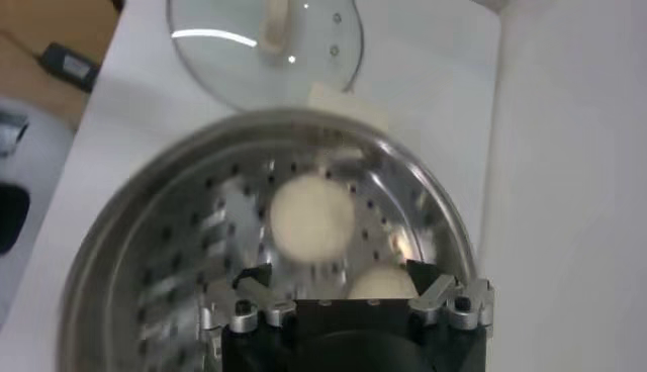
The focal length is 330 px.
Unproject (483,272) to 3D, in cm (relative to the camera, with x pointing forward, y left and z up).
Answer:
(53.8, -25.6, -13.0)

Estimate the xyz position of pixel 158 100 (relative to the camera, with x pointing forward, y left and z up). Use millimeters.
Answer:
(431, 219, 119)

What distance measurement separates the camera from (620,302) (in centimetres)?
36.5

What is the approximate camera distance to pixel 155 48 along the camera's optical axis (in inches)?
17.31

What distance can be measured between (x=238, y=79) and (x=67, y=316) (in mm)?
357

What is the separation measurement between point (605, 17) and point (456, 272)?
0.445m

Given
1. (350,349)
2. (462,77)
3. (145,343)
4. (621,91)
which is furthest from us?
(462,77)

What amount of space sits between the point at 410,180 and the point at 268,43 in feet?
1.023

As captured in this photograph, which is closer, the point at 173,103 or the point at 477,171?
the point at 173,103

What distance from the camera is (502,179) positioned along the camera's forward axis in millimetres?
550

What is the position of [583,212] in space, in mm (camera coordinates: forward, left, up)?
(421, -329, -26)

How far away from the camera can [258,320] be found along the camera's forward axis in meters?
0.150

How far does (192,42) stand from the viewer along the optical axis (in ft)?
1.490

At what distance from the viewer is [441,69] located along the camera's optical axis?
57.2 cm

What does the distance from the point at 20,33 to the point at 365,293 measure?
134.4 cm

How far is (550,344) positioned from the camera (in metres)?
0.422

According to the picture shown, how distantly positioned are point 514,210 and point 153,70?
22.06 inches

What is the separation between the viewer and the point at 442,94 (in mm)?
565

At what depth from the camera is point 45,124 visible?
809 mm

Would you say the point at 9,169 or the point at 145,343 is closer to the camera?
the point at 145,343

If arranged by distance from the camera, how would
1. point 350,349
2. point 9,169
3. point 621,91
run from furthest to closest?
1. point 9,169
2. point 621,91
3. point 350,349

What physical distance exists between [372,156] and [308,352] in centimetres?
19.4

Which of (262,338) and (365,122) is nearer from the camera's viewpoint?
(262,338)
